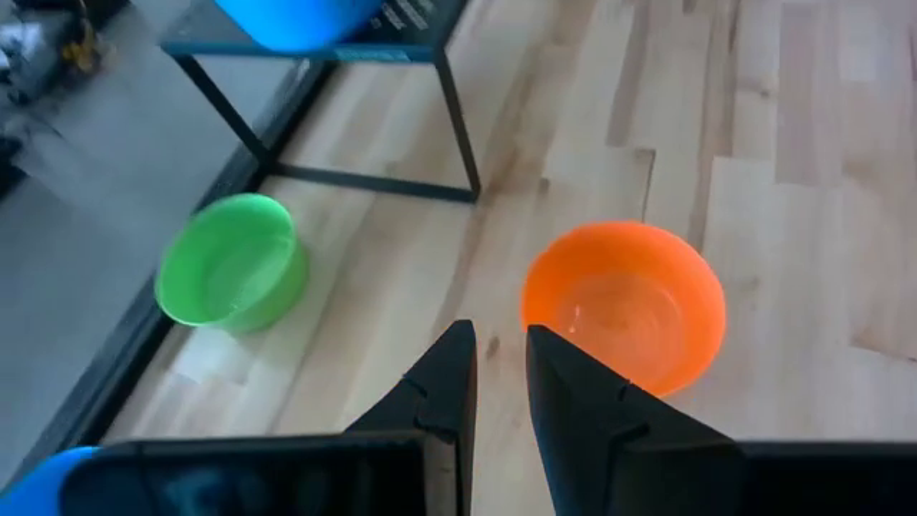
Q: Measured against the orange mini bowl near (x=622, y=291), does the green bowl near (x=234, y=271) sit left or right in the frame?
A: Left.
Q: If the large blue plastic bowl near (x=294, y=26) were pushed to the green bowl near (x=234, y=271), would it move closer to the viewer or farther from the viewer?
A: Farther.
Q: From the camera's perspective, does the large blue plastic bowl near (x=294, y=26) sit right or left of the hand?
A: Left.
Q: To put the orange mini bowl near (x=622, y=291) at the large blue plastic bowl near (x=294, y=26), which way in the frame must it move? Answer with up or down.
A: Up.
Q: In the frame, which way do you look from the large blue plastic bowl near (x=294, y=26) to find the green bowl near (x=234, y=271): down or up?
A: Down.
